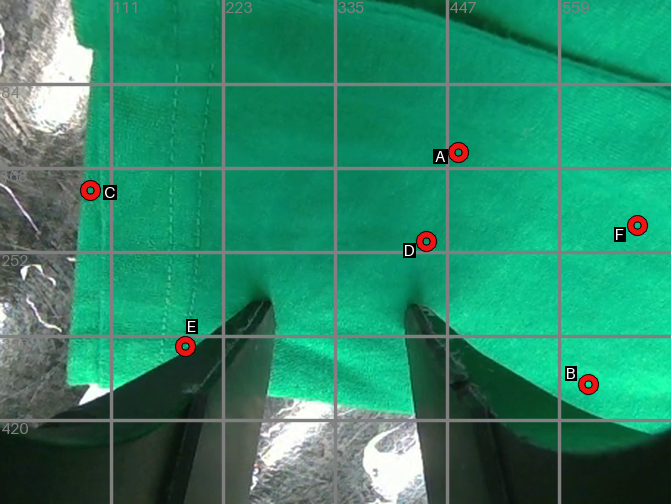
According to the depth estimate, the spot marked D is 13.9 cm from the camera.
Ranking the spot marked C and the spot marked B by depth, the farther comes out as the spot marked B.
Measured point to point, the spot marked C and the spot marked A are 8.0 cm apart.
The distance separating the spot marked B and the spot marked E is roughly 11.9 cm.
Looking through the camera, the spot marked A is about 12.4 cm away.
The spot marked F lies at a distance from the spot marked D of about 5.2 cm.
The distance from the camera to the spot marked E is 15.3 cm.
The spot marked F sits 13.7 cm from the camera.
